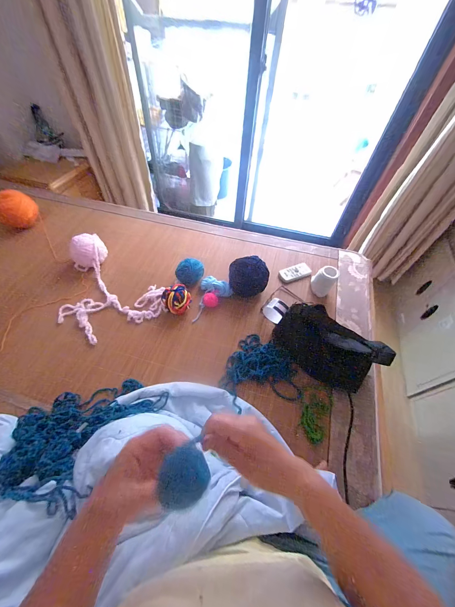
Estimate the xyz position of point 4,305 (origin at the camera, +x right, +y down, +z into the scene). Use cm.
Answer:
(-82.8, 0.9, 83.6)

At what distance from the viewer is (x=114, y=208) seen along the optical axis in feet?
3.729

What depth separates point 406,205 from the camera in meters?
1.133

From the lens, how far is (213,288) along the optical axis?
32.77 inches

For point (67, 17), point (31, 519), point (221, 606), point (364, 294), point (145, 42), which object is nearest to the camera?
point (221, 606)

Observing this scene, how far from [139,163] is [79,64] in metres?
0.442

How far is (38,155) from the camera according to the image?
131.8cm

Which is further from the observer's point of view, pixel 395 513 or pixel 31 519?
pixel 395 513

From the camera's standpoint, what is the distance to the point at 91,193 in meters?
1.460

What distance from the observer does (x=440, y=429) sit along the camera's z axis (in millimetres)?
963

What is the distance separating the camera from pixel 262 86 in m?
1.200

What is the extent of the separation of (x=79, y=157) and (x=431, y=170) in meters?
1.777

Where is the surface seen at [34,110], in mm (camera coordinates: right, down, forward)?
(-1026, -1016, 1234)

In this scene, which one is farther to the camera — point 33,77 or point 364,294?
point 33,77

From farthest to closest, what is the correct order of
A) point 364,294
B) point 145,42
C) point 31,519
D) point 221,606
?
point 145,42 → point 364,294 → point 31,519 → point 221,606

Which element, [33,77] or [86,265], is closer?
[86,265]

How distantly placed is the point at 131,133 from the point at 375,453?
174.1 cm

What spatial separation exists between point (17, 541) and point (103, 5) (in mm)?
1824

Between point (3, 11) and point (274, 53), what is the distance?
1.168 meters

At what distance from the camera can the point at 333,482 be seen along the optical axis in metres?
0.496

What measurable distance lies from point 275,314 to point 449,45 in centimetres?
114.8

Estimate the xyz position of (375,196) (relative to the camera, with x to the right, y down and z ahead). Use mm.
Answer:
(757, -547, 1276)

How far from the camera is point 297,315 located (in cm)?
69.6
